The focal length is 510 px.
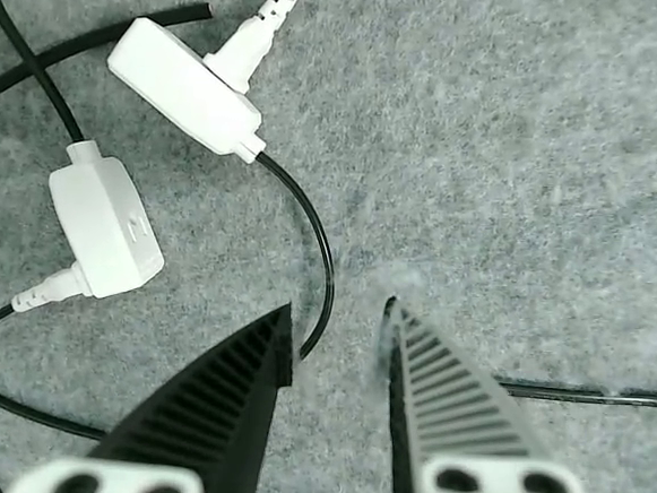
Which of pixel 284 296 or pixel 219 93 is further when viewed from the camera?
pixel 284 296

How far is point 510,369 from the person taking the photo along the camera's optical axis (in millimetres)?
208

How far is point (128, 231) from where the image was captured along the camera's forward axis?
0.603 feet

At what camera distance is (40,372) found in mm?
228

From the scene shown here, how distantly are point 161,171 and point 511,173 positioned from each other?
0.13 metres

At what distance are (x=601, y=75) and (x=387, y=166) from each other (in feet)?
0.25

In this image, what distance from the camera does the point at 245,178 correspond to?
19.6 cm

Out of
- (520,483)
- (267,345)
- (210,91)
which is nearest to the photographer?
(520,483)

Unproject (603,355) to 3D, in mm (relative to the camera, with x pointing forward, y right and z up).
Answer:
(203, 107, -43)

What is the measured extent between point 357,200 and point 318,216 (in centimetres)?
1.6

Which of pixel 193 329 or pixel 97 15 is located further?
pixel 193 329

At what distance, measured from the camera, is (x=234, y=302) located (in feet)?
0.69

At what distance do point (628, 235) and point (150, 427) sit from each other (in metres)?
0.18

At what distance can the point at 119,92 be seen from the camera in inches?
7.52

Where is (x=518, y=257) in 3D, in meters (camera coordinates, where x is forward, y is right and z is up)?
(0.195, 0.072, -0.004)

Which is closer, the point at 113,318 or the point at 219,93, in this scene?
the point at 219,93

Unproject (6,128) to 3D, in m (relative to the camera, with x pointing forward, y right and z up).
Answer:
(0.198, -0.126, 0.046)

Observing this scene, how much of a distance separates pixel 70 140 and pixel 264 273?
9.1 centimetres

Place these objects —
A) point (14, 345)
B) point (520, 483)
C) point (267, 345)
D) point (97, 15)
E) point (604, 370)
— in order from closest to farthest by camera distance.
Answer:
point (520, 483), point (267, 345), point (97, 15), point (604, 370), point (14, 345)

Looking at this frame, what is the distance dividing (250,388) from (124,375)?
0.480 feet

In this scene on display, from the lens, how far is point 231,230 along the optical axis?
202 mm

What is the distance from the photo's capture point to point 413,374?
0.10 meters

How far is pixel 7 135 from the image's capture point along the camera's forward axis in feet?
0.65
